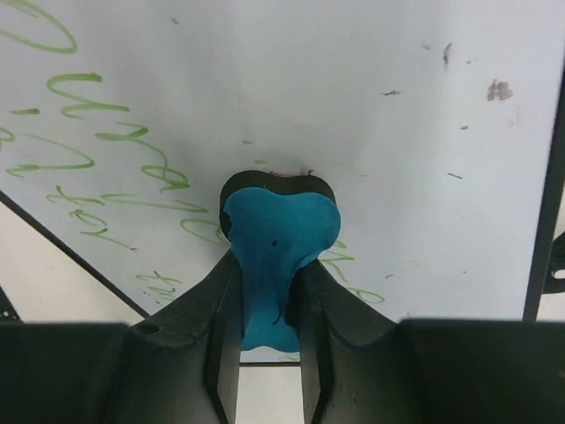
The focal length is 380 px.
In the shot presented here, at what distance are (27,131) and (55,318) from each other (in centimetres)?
15.4

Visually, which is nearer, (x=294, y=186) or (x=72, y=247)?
(x=294, y=186)

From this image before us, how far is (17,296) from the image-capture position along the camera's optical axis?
0.230m

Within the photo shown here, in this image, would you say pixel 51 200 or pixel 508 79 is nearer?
pixel 508 79

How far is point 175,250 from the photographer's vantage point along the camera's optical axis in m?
0.180

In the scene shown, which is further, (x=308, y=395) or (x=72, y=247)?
(x=72, y=247)

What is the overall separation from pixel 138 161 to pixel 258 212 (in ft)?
0.189

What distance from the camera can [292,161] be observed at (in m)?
0.134

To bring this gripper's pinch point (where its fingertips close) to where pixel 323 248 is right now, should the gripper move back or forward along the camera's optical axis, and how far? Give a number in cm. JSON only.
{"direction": "back", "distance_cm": 2.8}

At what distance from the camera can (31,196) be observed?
0.528 ft

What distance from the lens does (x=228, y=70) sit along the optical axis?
112 mm

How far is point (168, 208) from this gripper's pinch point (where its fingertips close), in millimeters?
48

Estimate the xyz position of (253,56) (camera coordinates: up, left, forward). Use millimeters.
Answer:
(44, 8, 108)

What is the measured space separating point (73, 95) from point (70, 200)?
0.055 metres

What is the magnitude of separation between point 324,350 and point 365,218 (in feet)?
0.273

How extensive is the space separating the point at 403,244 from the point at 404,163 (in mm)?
42

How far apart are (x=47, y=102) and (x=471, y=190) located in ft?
0.487

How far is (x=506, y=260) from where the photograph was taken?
0.160 metres

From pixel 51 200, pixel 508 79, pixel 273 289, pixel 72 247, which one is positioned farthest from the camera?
pixel 72 247

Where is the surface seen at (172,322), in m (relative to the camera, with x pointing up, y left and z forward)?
(-0.023, 0.023, 0.080)

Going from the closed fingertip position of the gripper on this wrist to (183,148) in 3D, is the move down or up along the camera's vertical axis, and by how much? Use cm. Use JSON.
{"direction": "up", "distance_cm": 4.0}

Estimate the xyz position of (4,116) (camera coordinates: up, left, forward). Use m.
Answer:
(0.034, 0.097, 0.132)

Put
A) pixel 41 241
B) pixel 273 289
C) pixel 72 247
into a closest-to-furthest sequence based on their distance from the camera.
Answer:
pixel 273 289 → pixel 72 247 → pixel 41 241

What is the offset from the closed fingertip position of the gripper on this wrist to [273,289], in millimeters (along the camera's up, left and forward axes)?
(-8, -2, -22)

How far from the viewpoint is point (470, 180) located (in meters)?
0.132

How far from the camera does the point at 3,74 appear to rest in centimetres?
12.0

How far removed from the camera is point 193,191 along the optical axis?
15.0 centimetres
